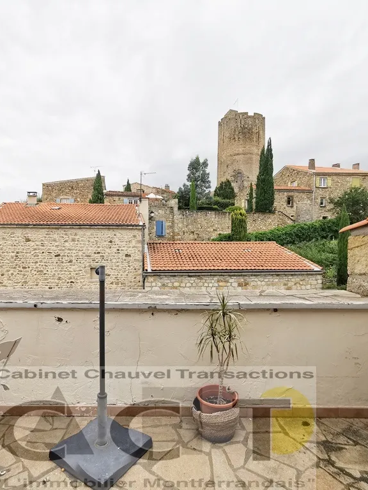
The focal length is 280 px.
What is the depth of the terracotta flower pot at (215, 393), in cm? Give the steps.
Edges: (196, 398), (239, 399)
Physical size ≈ 35.6 cm
Size in pixels = sqrt((239 - 196)^2 + (399 - 398)^2) = 43 px
Depth = focal length * physical size / size in pixels = 280 * 35.6 / 43 = 231.8 cm
